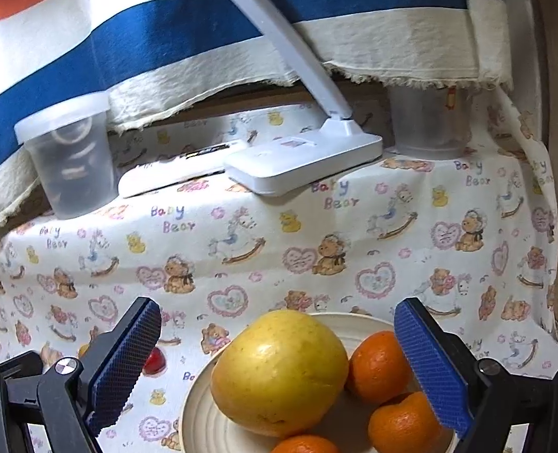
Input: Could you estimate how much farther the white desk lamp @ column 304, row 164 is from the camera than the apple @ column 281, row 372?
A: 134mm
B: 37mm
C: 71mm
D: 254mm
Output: C
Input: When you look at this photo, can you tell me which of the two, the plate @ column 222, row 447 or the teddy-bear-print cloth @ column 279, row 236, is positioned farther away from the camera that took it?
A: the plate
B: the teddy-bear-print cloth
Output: B
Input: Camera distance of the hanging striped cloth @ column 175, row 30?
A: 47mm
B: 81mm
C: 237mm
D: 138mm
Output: C
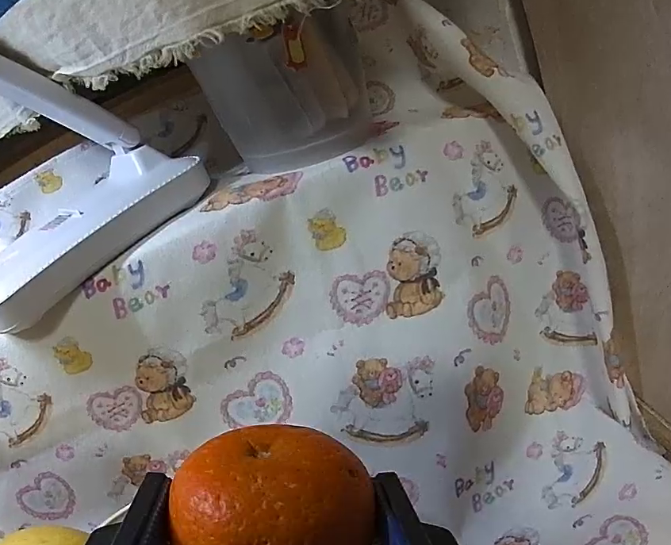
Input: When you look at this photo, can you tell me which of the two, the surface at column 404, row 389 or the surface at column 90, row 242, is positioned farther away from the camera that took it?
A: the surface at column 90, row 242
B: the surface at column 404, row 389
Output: B
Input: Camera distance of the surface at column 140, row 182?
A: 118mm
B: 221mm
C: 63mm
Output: B
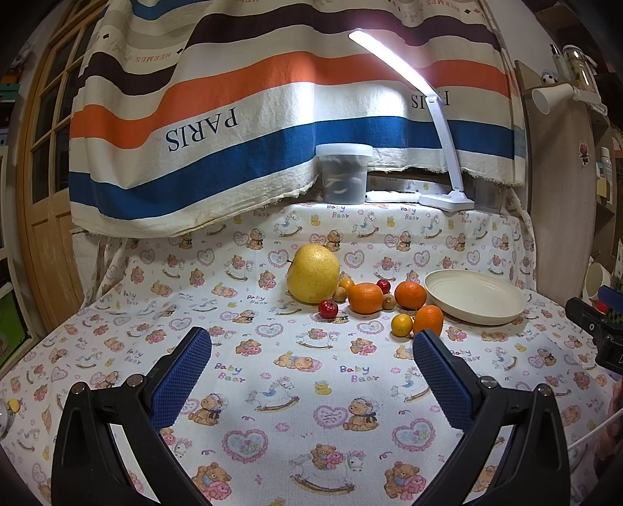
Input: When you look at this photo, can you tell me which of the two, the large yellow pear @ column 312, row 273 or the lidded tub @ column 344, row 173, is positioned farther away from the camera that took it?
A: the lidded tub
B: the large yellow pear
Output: A
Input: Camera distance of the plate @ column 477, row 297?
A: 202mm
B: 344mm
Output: B
